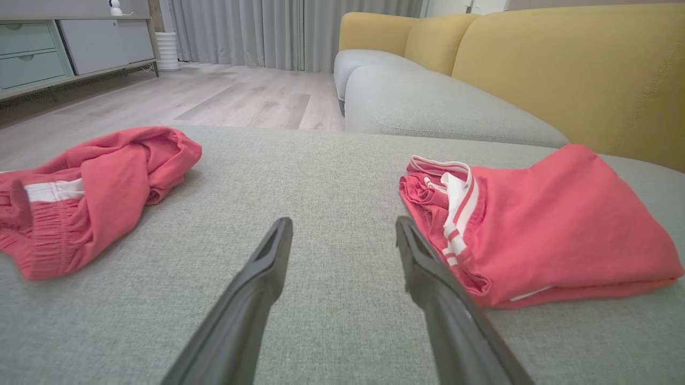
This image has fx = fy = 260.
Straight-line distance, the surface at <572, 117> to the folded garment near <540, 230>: 78 cm.
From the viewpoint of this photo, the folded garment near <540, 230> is 19 cm away.
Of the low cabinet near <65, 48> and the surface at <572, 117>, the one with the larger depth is the low cabinet near <65, 48>.
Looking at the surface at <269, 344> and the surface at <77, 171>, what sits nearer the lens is the surface at <269, 344>.
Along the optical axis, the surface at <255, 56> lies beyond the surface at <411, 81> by 229 cm.
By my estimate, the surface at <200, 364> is 5 cm from the camera.
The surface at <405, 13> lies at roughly 310 cm from the camera.
